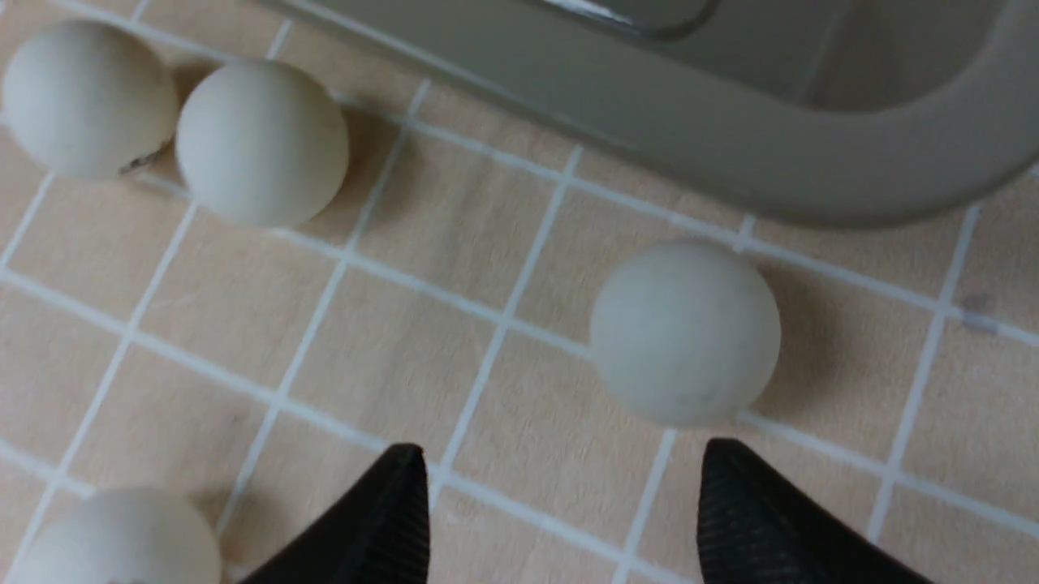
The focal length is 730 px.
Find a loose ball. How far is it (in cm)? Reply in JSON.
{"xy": [684, 330], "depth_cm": 14.3}
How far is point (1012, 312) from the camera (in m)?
0.170
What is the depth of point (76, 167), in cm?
18.7
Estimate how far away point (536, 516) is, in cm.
17.3
